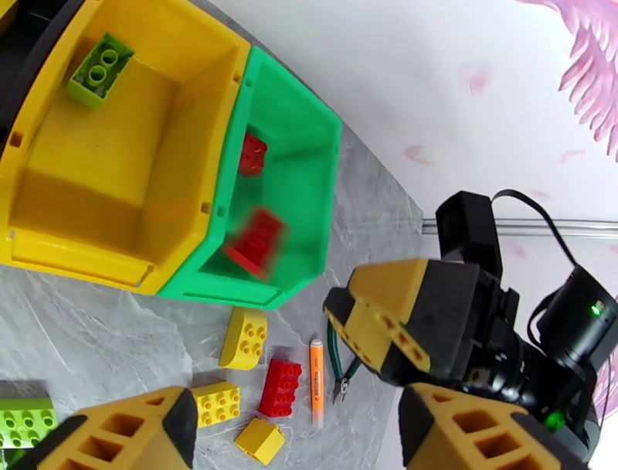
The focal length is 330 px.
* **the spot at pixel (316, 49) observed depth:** 12.1 in
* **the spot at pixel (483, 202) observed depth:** 8.3 in
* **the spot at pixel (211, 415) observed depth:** 9.7 in
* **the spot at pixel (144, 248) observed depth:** 8.0 in
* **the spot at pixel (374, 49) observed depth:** 11.4 in
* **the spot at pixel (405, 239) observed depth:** 24.8 in
